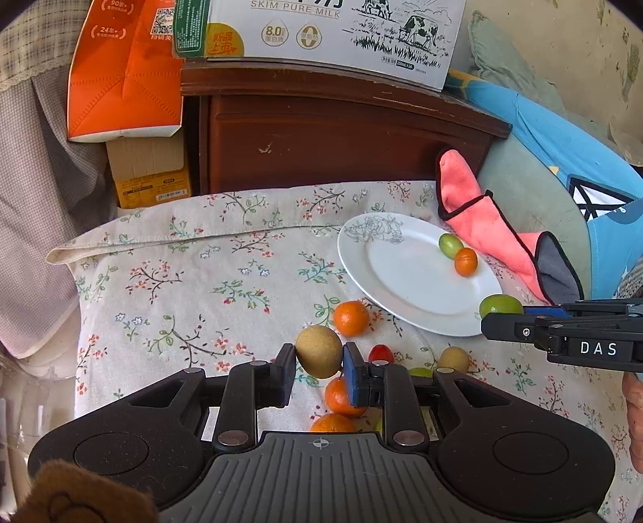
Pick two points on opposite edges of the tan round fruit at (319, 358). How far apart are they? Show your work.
True size: about 2.6 cm
Opposite edges: (316, 325), (321, 378)
Size in pixels = sqrt((321 - 316)^2 + (378 - 325)^2) = 53 px
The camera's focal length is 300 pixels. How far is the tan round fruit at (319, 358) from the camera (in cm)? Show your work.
Depth = focal length * true size / size in pixels = 300 * 2.6 / 53 = 14.7 cm
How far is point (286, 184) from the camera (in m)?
0.355
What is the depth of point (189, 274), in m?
0.264
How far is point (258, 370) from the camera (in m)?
0.107
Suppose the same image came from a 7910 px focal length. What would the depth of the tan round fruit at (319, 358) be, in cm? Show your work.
Depth = focal length * true size / size in pixels = 7910 * 2.6 / 53 = 388.0 cm
